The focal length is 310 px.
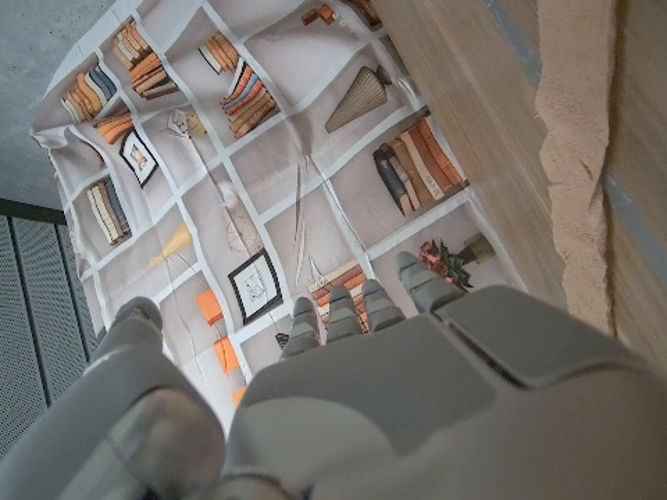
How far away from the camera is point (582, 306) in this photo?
0.37m

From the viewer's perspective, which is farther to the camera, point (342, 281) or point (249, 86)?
point (249, 86)

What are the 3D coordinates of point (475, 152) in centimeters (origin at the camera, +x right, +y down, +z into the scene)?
(19.2, -12.4, 46.5)

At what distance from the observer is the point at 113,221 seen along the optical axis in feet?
2.30

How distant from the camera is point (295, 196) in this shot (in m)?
0.61

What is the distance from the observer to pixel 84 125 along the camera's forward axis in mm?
738

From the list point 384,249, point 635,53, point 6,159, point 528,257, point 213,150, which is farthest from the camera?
point 6,159

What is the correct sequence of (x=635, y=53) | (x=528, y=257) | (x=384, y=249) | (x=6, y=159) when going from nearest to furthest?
(x=635, y=53), (x=528, y=257), (x=384, y=249), (x=6, y=159)

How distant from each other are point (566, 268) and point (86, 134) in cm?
100.1

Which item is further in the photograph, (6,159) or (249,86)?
(6,159)

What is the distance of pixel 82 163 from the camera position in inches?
29.21

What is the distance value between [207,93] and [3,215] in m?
1.23

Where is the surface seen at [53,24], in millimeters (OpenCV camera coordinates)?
(-788, -585, 780)

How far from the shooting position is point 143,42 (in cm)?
73.6

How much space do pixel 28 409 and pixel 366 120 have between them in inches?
55.86

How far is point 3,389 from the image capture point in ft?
3.00

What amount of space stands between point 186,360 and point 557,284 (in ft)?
2.08

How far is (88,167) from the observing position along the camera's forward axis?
73.7 cm

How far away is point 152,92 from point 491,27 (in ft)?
2.41

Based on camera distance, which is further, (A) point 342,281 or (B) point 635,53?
(A) point 342,281

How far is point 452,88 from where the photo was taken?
44.5 cm

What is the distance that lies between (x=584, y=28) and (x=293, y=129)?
476 mm

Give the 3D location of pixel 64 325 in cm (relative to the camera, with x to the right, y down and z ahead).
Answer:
(-114.6, 29.7, 116.2)
